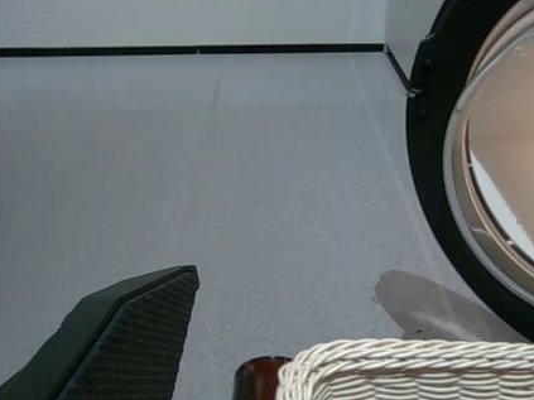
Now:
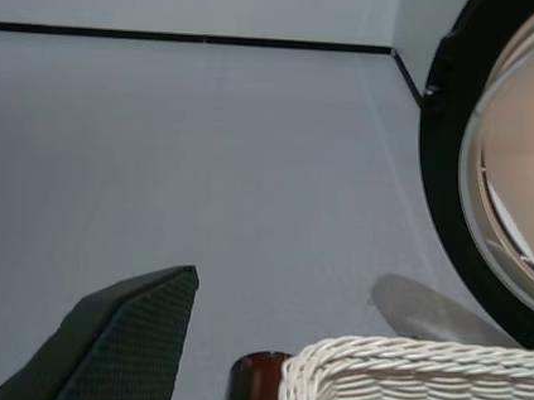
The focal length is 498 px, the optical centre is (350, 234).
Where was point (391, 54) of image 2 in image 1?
[384, 51]
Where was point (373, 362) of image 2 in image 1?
[363, 363]
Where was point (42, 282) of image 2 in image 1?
[54, 299]
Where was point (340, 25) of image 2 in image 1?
[330, 25]
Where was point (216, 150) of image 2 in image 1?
[215, 159]
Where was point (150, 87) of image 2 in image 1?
[147, 100]
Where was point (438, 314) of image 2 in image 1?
[442, 307]
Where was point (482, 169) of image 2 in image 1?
[468, 164]
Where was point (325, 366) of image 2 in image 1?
[318, 369]
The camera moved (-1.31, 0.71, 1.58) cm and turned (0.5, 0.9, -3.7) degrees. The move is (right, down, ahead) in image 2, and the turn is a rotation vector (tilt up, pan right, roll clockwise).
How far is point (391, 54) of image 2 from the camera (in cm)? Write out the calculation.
Same point in image 1: (384, 51)
Lens distortion: small
With the camera's turn undone = (384, 51) rotated by (-0.5, -0.9, 3.7) degrees = (388, 58)
Shift in y = 58 - 54 = 4 px, too small to triangulate
Depth by eye ~ 184.4 cm
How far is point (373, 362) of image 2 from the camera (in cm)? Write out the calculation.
Same point in image 1: (363, 363)
Lens distortion: small
With the camera's turn undone = (363, 363) rotated by (-0.5, -0.9, 3.7) degrees = (347, 368)
Shift in x = 347 - 373 = -26 px
Pixels from centre = 347 - 350 = -3 px
Depth = (focal length * move right - pixels from centre * move ahead) / shift = (498 * (-1.31) - (-3) * 1.58) / (-26) = (-652.38 - (-4.74)) / (-26) = -647.64 / (-26) = 24.9 cm
